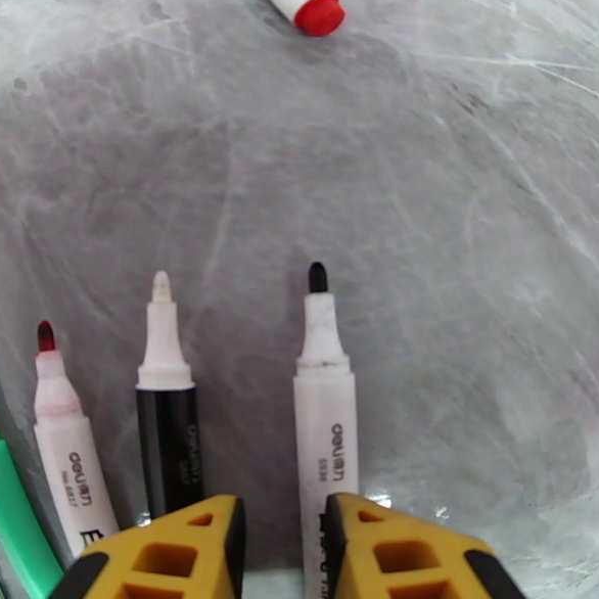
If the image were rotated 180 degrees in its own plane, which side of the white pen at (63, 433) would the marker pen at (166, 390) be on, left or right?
left
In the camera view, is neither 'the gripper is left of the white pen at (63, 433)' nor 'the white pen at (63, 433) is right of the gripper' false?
no
